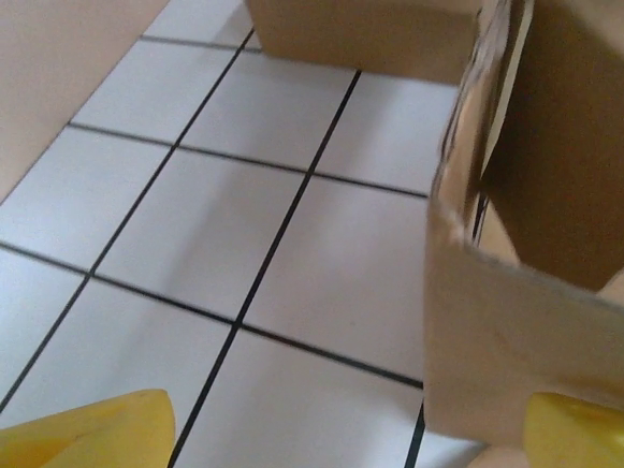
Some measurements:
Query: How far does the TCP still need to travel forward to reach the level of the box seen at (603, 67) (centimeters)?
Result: 1.2 cm or so.
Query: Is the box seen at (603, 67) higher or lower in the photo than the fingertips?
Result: In the photo, the box seen at (603, 67) appears higher than the fingertips.
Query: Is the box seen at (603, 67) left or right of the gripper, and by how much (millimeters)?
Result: 44 mm right or so.
